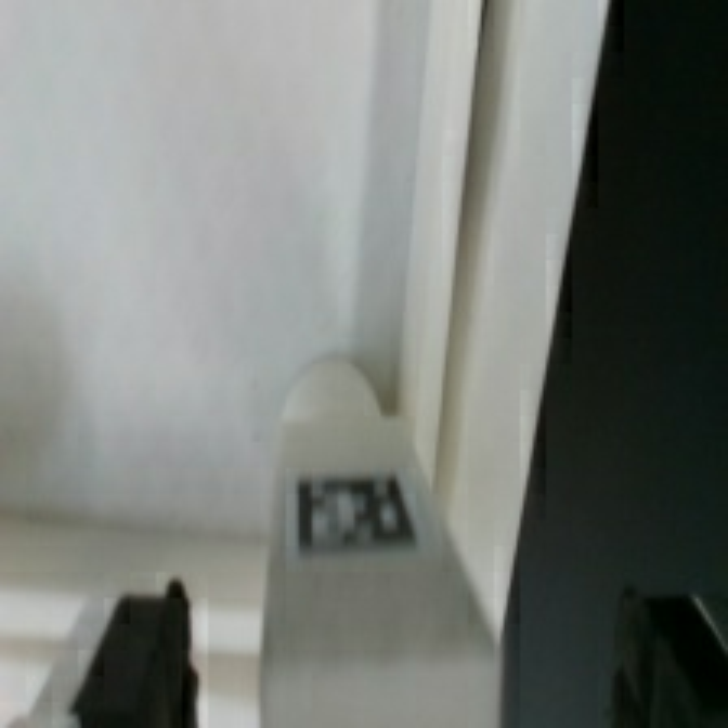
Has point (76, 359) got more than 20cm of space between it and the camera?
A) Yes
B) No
B
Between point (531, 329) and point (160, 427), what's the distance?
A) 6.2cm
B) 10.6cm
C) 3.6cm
B
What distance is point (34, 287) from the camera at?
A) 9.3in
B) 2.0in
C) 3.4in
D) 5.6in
D
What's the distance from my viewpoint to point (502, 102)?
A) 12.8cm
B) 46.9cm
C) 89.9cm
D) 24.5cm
A
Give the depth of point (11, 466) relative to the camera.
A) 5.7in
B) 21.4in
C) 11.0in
A
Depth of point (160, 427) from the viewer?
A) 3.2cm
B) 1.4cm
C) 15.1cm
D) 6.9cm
C
